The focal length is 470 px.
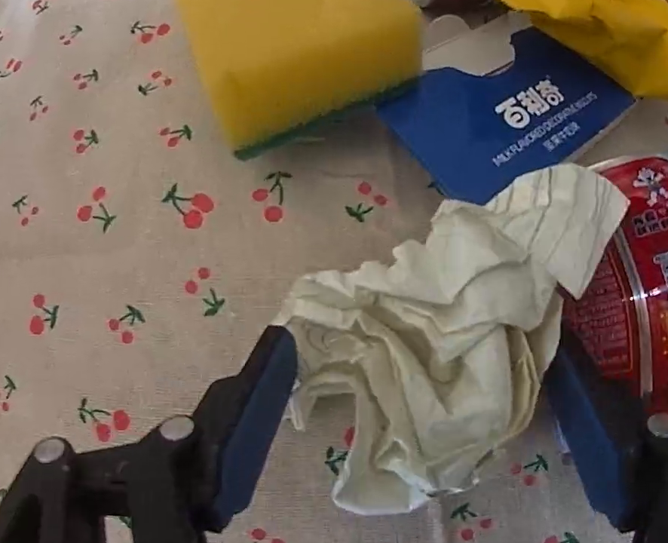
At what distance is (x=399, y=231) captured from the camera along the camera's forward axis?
14.3 cm

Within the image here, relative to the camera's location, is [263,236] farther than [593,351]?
Yes

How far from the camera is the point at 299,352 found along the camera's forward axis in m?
0.110

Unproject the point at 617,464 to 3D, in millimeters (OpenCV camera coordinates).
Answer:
(46, 35, 63)

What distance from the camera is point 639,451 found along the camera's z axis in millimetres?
63

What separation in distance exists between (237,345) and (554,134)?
4.50 inches

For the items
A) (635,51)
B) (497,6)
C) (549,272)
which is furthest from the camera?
(497,6)

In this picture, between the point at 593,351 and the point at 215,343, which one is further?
the point at 215,343

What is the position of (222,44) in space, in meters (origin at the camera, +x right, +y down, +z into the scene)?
(-0.032, -0.059, 0.111)

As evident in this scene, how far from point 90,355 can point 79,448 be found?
0.030 m

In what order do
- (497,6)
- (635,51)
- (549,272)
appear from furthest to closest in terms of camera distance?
(497,6) > (635,51) > (549,272)

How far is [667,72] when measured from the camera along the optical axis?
0.385 feet

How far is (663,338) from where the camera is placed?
0.092m

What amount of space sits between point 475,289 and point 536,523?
0.084m

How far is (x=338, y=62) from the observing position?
0.365 ft

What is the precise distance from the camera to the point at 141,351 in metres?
0.132

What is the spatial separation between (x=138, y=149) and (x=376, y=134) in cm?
8.5

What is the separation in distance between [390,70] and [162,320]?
0.324 feet

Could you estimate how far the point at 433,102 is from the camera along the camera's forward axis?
129mm

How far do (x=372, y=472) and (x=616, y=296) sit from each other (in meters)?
0.073

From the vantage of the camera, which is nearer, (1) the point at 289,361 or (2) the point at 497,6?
(1) the point at 289,361

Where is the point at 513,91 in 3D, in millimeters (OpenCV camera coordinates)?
(55, -56, 129)

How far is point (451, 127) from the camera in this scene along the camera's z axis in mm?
126
